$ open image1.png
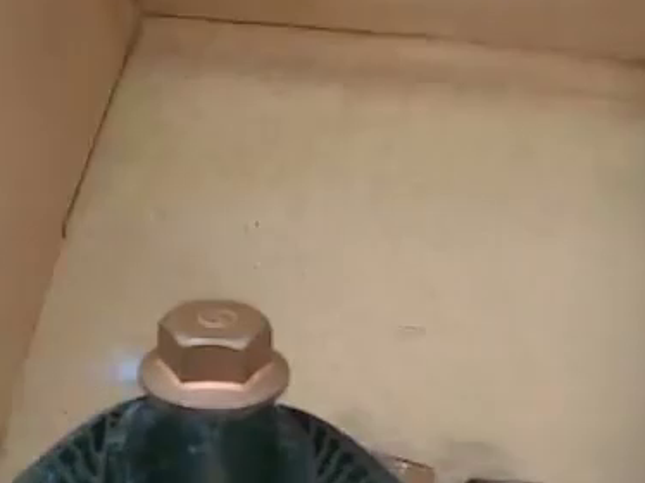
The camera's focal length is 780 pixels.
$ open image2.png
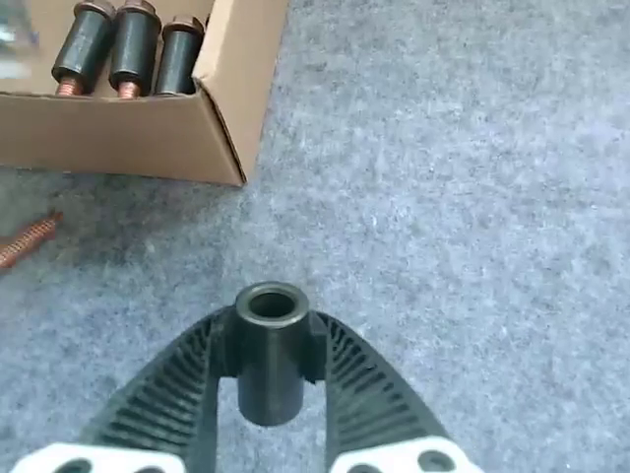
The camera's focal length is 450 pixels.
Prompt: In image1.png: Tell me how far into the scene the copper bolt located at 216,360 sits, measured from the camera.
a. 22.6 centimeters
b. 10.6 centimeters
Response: b

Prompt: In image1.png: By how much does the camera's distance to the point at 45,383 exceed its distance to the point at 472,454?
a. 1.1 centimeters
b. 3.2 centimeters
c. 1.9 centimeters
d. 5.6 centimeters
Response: b

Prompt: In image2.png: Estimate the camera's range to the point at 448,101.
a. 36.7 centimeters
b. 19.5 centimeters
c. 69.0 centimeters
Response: b

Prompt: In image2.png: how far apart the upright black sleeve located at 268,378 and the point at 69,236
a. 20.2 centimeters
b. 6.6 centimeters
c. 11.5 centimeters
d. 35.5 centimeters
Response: c

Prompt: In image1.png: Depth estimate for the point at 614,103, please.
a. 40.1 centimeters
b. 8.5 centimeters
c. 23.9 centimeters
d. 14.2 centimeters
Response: c

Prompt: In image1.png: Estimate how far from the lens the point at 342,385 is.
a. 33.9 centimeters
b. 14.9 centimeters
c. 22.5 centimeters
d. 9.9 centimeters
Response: c

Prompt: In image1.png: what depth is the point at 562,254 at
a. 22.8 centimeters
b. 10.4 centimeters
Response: a

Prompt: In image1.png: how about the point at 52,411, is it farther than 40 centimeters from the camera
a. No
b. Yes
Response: a

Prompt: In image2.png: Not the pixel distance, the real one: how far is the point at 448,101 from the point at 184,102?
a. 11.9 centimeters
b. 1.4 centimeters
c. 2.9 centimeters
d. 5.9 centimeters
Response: a

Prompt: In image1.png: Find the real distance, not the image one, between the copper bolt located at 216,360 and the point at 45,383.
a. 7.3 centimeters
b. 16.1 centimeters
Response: b

